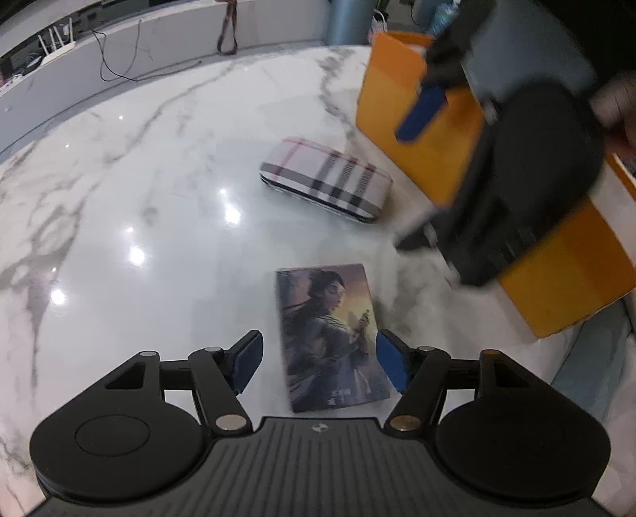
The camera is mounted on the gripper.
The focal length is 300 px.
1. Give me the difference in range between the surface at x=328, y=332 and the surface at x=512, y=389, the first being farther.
Around 9.1 cm
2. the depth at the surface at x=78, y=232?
Around 19.9 cm
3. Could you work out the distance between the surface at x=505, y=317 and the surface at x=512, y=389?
Around 18.3 cm
